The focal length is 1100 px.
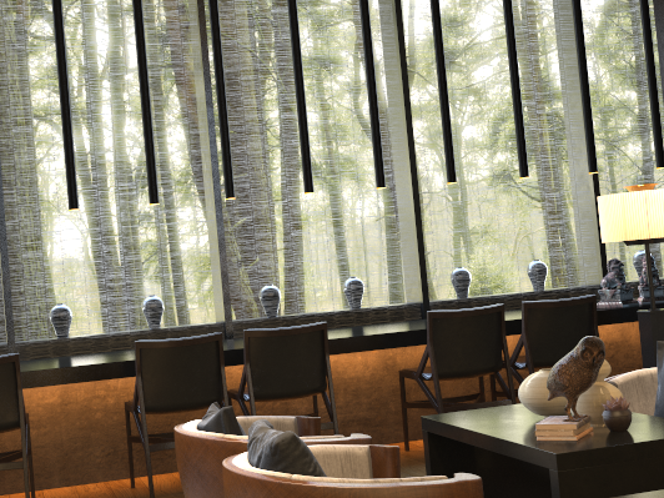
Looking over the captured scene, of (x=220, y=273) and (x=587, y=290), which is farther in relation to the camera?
(x=587, y=290)

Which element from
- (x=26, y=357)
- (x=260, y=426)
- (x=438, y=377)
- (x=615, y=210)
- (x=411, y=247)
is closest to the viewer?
(x=260, y=426)

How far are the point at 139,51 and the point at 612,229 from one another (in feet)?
10.0

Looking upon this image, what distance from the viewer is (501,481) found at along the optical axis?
13.9 ft

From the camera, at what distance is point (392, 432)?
6843 millimetres

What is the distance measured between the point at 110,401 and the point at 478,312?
7.09 ft

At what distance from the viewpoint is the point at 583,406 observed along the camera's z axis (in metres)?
3.57

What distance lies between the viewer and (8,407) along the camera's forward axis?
5479 millimetres

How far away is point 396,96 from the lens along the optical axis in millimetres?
8391

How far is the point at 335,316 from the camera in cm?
809

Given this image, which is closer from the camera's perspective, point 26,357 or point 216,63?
point 216,63

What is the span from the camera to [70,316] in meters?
7.53

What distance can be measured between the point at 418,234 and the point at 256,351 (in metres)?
2.70

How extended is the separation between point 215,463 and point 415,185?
492cm

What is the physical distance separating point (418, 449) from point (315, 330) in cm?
116

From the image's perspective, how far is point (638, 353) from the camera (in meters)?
7.37

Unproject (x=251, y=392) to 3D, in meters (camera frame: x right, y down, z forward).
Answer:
(-0.42, 0.75, 5.79)

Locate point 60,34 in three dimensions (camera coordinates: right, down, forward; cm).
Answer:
(-159, -125, 637)

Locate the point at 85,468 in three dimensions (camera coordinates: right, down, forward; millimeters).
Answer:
(-1413, 1258, 6287)

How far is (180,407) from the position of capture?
18.9 ft

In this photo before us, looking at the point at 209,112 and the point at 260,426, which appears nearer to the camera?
the point at 260,426

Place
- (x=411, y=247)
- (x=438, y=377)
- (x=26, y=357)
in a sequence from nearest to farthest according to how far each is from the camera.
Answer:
(x=438, y=377) < (x=26, y=357) < (x=411, y=247)

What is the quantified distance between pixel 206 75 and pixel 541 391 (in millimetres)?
4656
